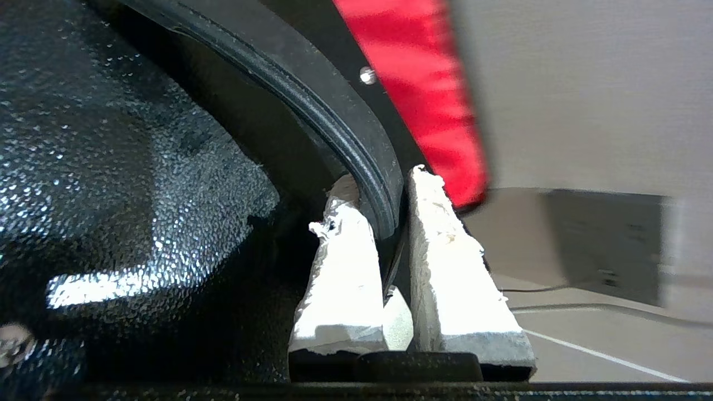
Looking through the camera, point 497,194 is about 34.4 centimetres away.
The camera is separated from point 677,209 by 26.7 centimetres.
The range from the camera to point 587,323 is 45.1 centimetres.
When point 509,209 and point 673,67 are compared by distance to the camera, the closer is point 673,67.
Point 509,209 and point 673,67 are 17.7 centimetres apart.
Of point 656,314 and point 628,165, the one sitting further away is point 656,314.
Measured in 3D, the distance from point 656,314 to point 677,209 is 17.2 centimetres.
